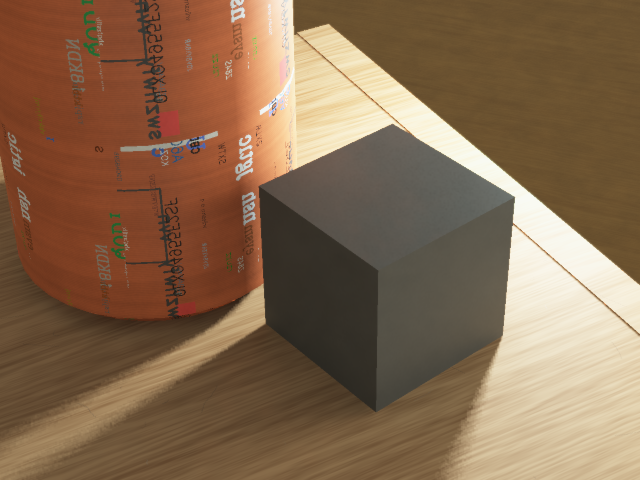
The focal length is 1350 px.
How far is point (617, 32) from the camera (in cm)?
365.4
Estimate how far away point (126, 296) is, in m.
0.388
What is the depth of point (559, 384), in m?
0.377
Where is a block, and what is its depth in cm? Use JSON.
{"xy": [385, 262], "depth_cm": 34.2}
